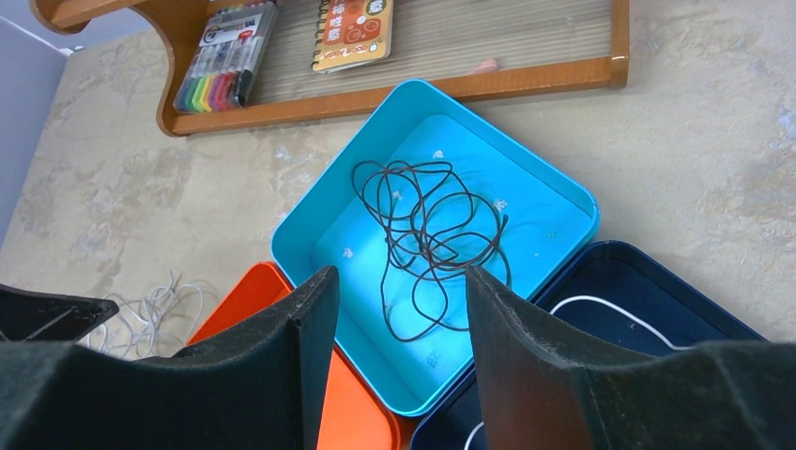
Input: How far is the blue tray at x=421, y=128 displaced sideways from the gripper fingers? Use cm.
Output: right 1.6 centimeters
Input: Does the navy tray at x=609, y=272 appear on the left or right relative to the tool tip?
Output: right
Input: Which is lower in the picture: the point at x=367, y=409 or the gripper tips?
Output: the point at x=367, y=409
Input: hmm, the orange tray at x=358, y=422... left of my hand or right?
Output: left
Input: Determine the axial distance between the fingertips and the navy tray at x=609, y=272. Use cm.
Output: around 6.8 centimeters
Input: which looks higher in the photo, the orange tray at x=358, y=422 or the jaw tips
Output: the jaw tips
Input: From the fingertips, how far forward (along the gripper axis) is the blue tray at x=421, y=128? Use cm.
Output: around 21.8 centimeters
